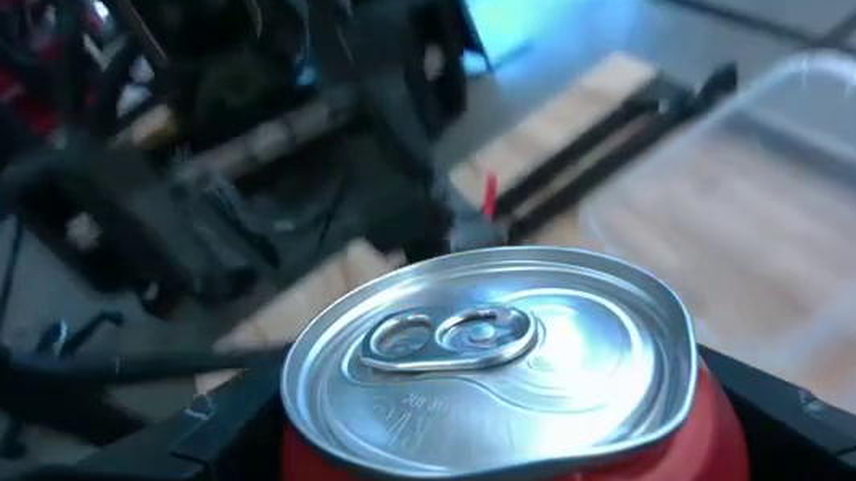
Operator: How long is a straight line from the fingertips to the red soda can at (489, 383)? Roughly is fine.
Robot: 3 cm
